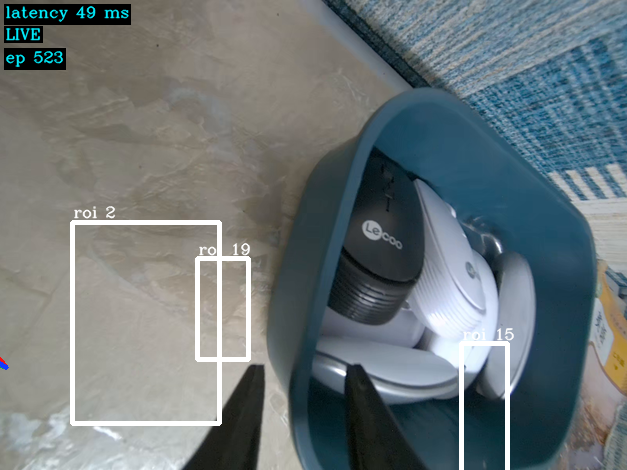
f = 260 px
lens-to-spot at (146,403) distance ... 4.9 inches.
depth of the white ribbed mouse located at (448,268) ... 5.6 inches.
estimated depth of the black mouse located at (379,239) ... 4.9 inches.
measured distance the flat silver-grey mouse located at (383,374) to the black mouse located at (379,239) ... 2.4 inches.
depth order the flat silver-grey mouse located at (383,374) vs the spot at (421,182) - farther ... The spot at (421,182).
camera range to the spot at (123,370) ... 4.7 inches.
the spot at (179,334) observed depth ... 5.1 inches.
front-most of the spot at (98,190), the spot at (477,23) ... The spot at (98,190).
